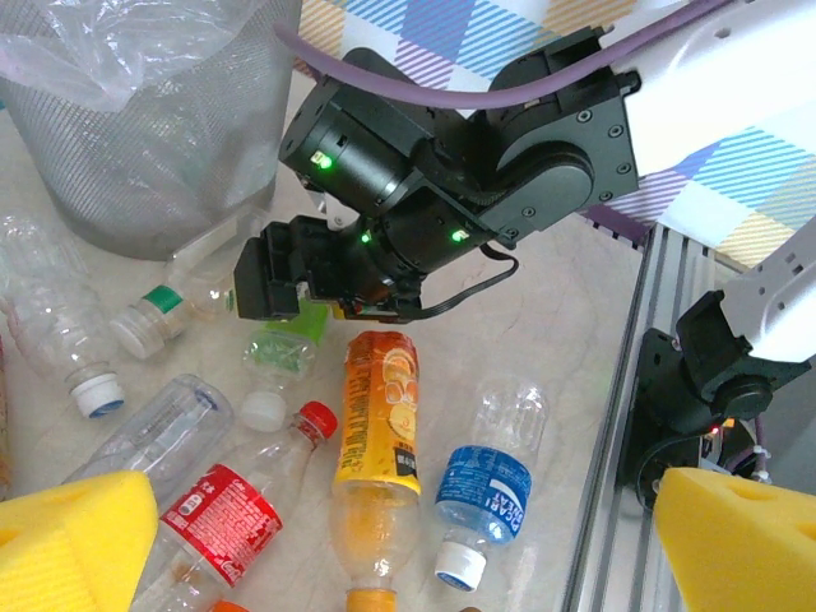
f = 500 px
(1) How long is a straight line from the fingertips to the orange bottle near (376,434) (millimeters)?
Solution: My estimate: 266 millimeters.
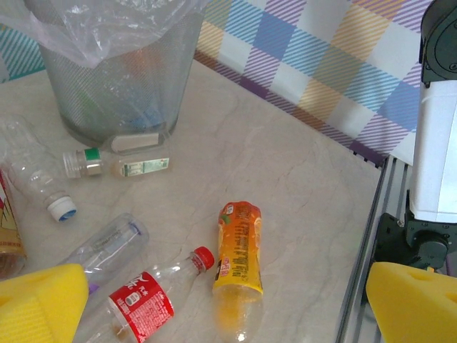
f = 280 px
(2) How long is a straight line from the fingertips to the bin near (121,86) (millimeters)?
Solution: My estimate: 367 millimeters.
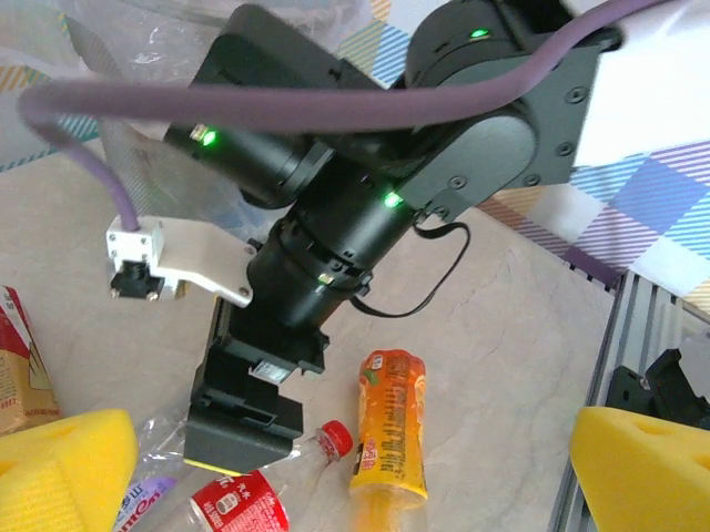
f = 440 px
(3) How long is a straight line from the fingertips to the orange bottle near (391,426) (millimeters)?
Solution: My estimate: 285 millimeters.
